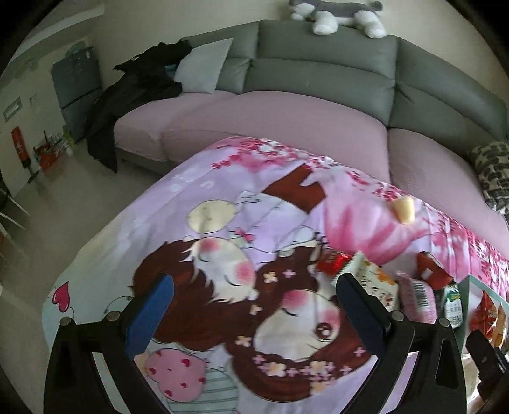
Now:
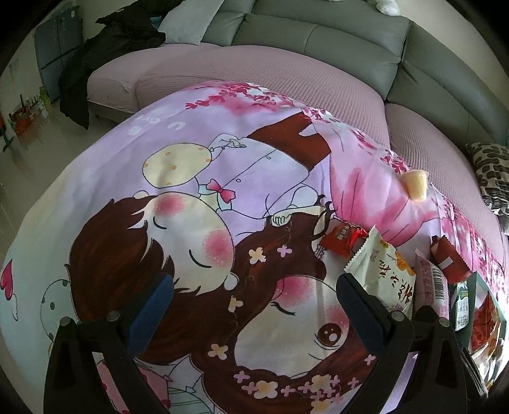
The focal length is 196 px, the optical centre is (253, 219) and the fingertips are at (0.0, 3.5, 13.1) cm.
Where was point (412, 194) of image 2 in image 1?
[402, 218]
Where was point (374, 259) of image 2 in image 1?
[357, 275]
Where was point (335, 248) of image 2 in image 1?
[326, 270]
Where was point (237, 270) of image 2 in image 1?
[257, 287]
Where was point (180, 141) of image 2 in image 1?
[212, 198]
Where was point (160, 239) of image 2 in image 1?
[204, 268]
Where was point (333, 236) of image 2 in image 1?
[325, 261]
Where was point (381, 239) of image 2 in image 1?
[365, 260]
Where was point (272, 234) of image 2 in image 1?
[281, 262]
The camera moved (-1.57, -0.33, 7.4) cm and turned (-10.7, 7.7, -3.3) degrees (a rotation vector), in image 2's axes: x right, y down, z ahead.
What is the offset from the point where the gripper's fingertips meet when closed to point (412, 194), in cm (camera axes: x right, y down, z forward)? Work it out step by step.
Same point in image 1: (402, 218)
Lens distortion: too large to triangulate
Depth: about 20.5 cm
Right of the camera: about 22.2 cm
Down from the camera: about -3.5 cm
From the fingertips = (right, down, depth) - fingertips = (22.2, -3.5, 20.5) - (0.0, 3.5, 13.1) = (22.2, -7.0, 7.4) cm
Would closing now pinch that exact spot? no
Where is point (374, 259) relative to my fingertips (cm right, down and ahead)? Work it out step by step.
Same point in image 1: (357, 275)
Lens distortion: noticeable, but triangulation still works here
Without the rotation = (357, 275) rotated by (10.7, -7.7, 3.3) degrees = (320, 240)
Parallax in x = 320 - 374 = -54 px
Pixels from centre = 320 - 253 = 67 px
Depth = (focal length * move right - pixels from centre * move ahead) / parallax = (196 * (-1.57) - 67 * 7.4) / (-54) = (-307.72 - 495.8) / (-54) = -803.52 / (-54) = 14.9 cm
Right of the camera: about 10.9 cm
Down from the camera: about 3.6 cm
From the fingertips = (right, down, depth) - fingertips = (10.9, 3.6, 14.9) - (0.0, 3.5, 13.1) = (10.9, 0.1, 1.8) cm
Would closing now pinch that exact spot? no
